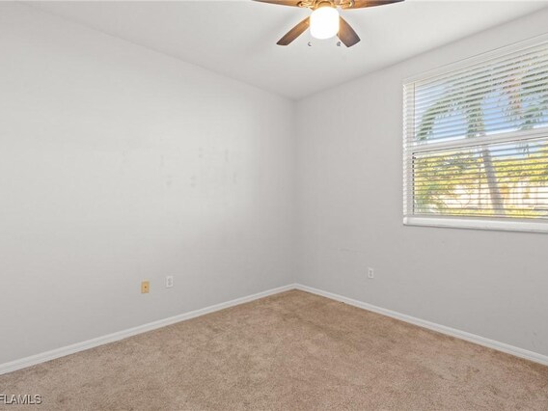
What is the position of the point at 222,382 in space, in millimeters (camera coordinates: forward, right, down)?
(1954, -330, 1137)

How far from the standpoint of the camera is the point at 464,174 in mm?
2580

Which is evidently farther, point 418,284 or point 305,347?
point 418,284

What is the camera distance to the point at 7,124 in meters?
2.13

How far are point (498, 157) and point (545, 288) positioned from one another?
103 cm

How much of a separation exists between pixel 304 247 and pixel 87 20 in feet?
10.3

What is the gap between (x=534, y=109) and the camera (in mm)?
2197

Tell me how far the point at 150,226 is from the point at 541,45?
345cm

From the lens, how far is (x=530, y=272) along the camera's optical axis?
2.19 m

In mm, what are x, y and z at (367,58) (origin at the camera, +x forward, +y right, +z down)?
(2874, 896, -1413)

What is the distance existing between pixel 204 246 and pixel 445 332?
241 cm

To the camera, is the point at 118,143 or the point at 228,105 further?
the point at 228,105

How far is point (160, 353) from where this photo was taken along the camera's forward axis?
2340mm

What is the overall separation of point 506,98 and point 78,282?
3.66 m

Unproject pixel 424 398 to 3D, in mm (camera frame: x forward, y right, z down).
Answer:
(1750, 883, 1137)

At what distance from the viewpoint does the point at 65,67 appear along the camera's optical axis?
2.36 meters

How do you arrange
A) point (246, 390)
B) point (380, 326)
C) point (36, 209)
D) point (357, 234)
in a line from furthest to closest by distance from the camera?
1. point (357, 234)
2. point (380, 326)
3. point (36, 209)
4. point (246, 390)

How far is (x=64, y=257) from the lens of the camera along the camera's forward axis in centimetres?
235

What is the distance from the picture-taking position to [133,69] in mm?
2704

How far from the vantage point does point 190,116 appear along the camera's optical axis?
3.08 m

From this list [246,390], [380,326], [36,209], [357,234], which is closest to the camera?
[246,390]

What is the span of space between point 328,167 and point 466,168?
150 cm

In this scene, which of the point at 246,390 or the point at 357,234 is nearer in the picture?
the point at 246,390
